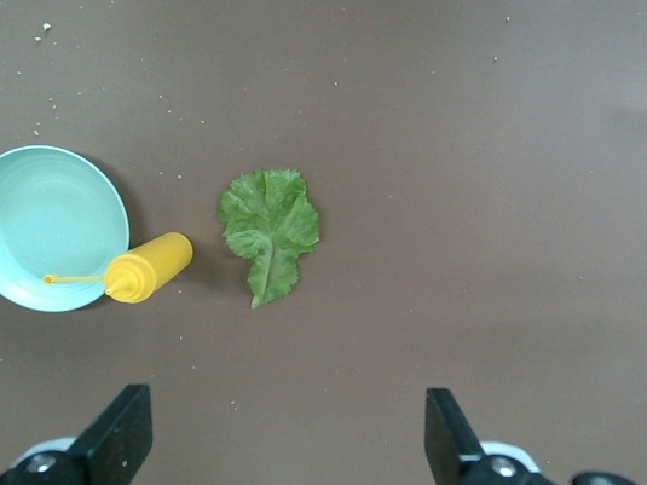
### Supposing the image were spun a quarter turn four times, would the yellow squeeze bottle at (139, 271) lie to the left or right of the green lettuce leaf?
left

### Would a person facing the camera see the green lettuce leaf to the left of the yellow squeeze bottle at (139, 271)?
yes

